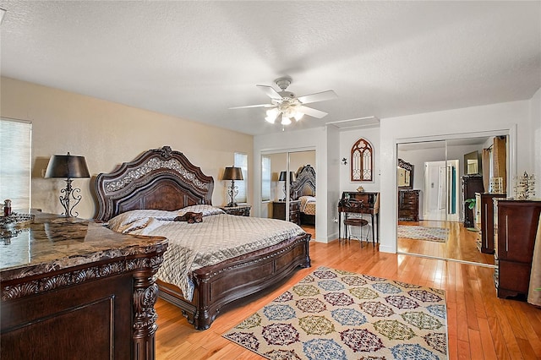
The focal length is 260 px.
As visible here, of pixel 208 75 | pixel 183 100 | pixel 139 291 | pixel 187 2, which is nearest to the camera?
pixel 139 291

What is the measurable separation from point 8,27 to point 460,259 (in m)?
6.25

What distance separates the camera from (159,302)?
9.76ft

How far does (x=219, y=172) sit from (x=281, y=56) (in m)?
3.69

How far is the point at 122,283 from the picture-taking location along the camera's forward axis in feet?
3.26

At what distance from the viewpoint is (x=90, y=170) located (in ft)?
12.7

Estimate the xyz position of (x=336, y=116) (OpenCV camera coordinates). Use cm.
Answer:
(122, -117, 485)

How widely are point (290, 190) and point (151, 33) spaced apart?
471 centimetres

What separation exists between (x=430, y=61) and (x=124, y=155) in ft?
14.2

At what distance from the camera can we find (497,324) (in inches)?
96.6

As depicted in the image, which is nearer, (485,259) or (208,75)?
(208,75)

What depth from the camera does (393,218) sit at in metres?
4.92

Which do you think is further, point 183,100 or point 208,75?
point 183,100

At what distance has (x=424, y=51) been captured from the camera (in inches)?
95.7

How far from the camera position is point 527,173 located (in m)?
3.72

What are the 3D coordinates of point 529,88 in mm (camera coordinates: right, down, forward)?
(3301, -1169, 3369)

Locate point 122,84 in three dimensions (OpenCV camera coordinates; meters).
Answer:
(-1.85, -1.20, 3.30)

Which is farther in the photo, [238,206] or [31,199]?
[238,206]

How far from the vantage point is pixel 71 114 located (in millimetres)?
3643

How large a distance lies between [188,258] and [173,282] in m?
0.30

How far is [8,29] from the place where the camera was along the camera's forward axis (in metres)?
2.11

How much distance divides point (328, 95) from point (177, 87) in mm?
1931

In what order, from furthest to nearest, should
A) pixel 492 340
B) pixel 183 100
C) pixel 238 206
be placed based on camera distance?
pixel 238 206, pixel 183 100, pixel 492 340
